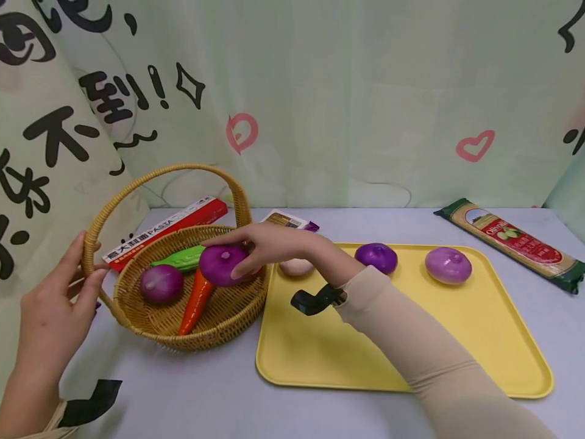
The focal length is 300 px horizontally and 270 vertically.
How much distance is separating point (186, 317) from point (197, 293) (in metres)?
0.04

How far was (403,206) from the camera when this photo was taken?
73.5 centimetres

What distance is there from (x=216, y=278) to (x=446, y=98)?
1.784 feet

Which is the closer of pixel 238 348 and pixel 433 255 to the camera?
pixel 238 348

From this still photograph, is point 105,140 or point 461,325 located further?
point 105,140

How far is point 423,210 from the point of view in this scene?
2.384ft

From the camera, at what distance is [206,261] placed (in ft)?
1.35

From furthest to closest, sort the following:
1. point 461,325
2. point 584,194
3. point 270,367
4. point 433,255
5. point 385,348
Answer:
point 584,194 > point 433,255 > point 461,325 > point 270,367 > point 385,348

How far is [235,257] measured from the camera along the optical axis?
0.41m

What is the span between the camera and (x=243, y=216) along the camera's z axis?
1.751 ft

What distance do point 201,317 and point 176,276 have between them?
0.09 metres

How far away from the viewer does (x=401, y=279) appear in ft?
1.88

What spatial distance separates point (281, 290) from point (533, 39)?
0.65 metres

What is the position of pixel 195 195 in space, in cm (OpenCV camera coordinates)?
(-24.1, -6.6, 75.3)

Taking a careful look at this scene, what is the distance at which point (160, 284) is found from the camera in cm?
51.3

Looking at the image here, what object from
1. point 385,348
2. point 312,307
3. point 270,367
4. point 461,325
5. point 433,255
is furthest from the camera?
point 433,255

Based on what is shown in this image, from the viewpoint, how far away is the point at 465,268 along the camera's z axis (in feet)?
1.71

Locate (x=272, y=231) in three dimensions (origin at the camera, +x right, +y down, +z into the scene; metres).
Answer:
(-0.026, 0.018, 0.381)

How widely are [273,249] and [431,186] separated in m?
0.49

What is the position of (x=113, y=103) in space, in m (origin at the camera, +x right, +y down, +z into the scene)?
(-0.359, -0.258, 0.609)

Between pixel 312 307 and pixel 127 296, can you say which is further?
pixel 127 296

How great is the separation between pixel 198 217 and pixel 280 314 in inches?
13.10

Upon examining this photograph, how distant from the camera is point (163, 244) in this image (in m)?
0.58
